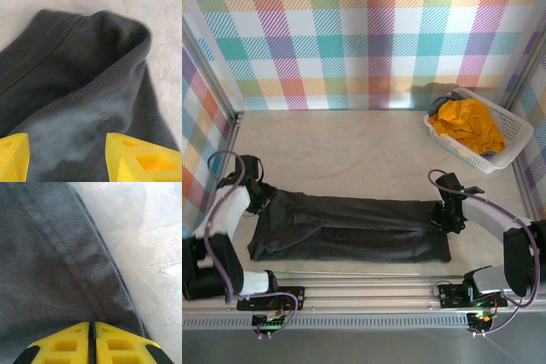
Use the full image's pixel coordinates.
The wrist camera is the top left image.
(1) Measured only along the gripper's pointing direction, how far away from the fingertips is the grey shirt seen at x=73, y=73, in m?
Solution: 0.066m
